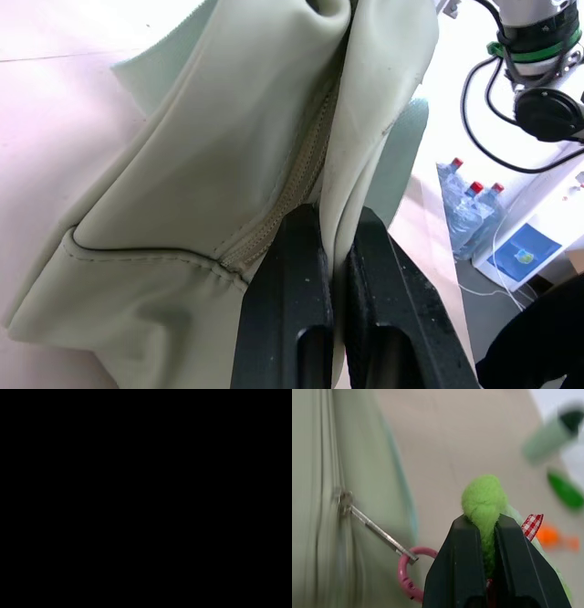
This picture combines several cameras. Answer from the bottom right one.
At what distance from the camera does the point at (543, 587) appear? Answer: 6 centimeters
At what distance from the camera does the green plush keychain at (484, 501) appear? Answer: 8 centimeters
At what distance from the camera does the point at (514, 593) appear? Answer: 6 centimeters
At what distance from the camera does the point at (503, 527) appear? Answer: 8 centimeters
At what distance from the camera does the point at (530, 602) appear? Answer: 6 centimeters
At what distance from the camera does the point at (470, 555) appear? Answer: 7 centimeters
